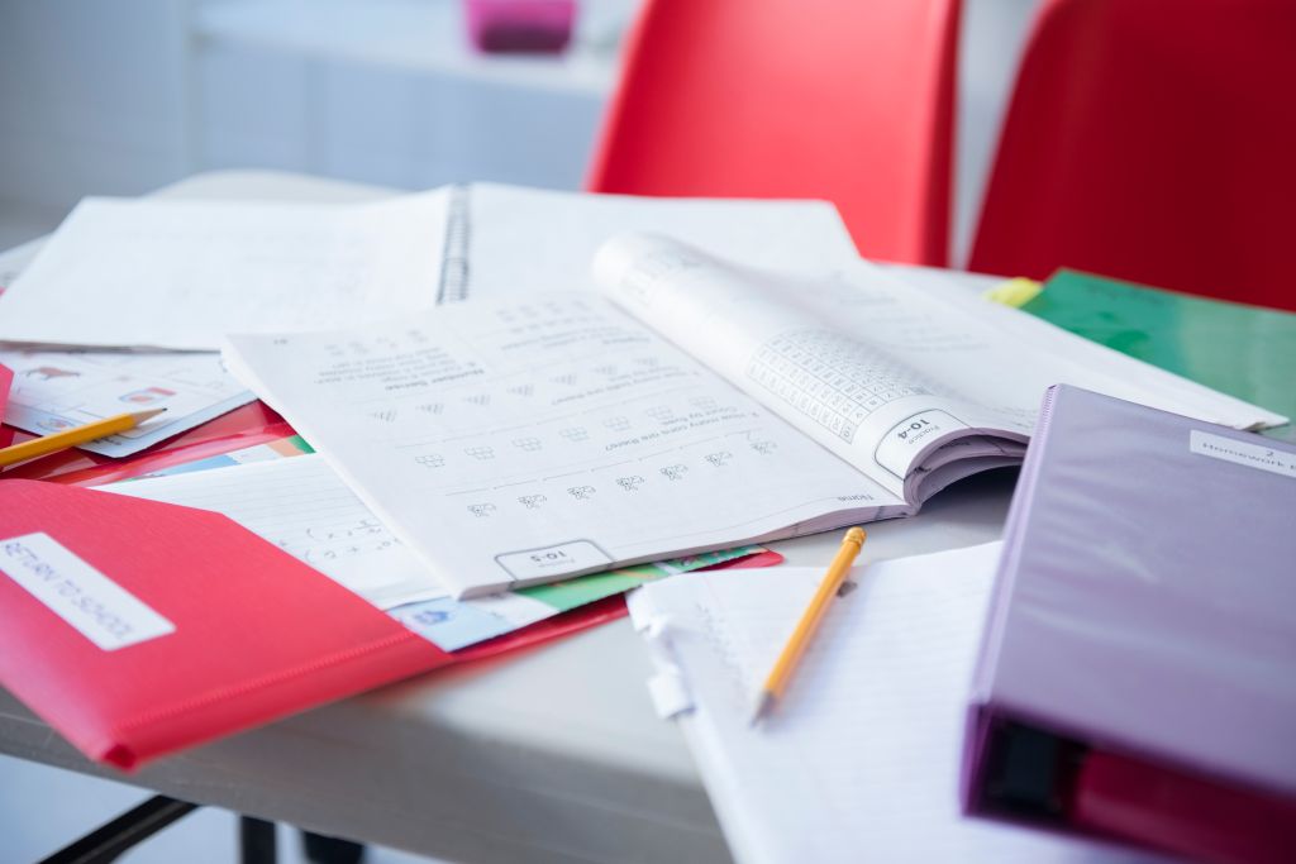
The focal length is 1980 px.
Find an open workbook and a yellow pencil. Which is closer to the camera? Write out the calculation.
Open workbook: pixel (677, 406), depth ≈ 99.2 cm
Yellow pencil: pixel (806, 626), depth ≈ 79.9 cm
Comparison: 79.9 < 99.2
Answer: yellow pencil
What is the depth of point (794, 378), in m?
0.995
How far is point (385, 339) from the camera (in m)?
1.037
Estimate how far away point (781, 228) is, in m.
1.285
